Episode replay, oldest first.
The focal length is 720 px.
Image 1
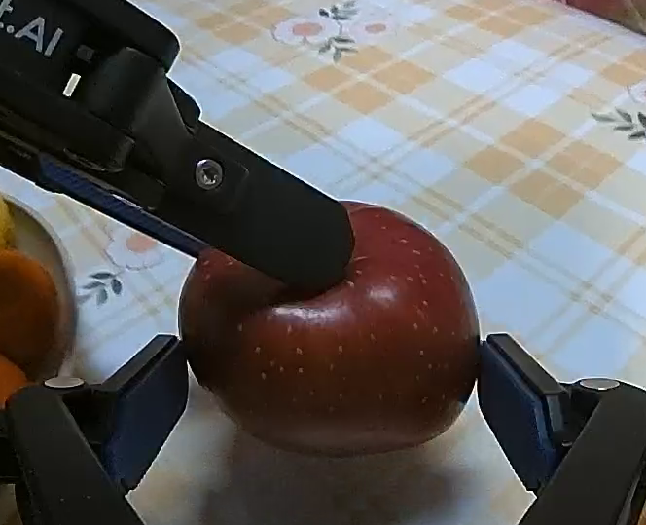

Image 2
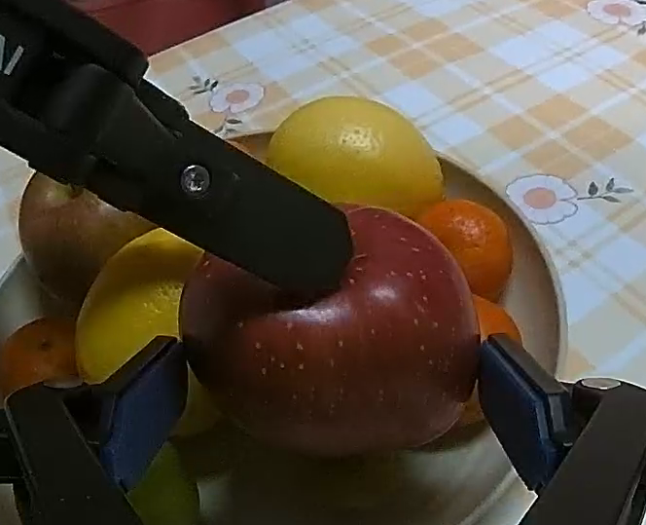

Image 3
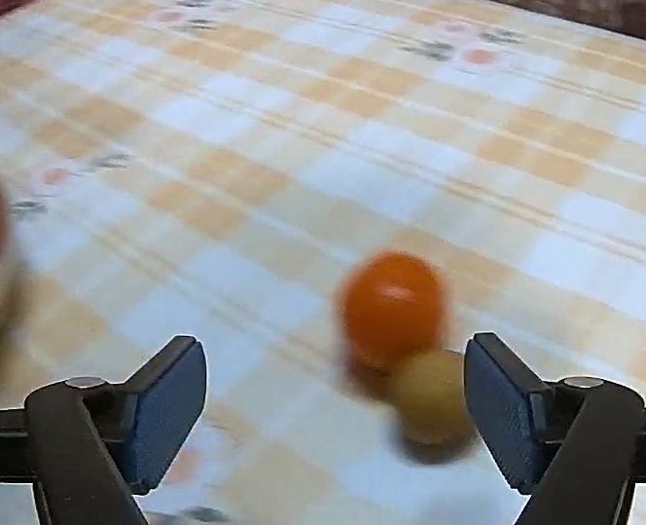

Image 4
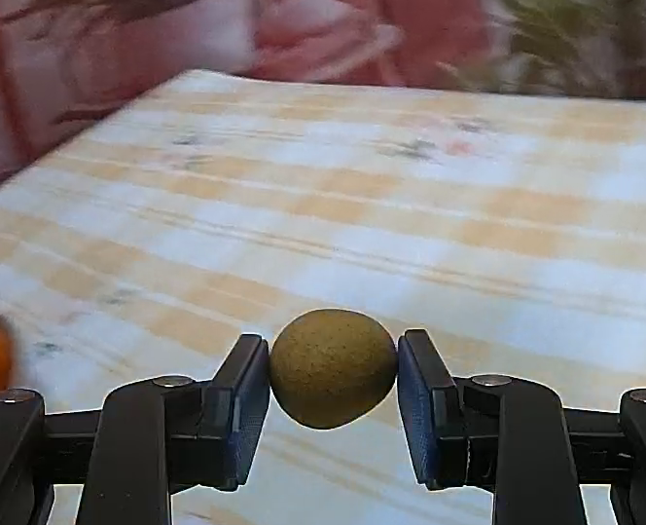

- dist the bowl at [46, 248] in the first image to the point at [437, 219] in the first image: 13.9cm
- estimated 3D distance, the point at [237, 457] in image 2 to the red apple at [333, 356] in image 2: 10.5cm
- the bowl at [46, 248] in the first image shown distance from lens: 23.2cm
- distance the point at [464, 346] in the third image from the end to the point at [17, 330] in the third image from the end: 15.6cm
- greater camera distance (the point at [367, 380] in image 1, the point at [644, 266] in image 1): The point at [644, 266] in image 1
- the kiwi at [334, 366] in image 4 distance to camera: 13.8cm
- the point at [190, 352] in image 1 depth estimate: 13.9cm
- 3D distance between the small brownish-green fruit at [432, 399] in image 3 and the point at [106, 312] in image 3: 13.1cm
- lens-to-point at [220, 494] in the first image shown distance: 19.2cm
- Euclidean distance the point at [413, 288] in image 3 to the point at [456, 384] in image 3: 3.3cm
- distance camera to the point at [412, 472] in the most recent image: 22.3cm
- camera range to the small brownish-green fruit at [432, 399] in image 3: 19.7cm
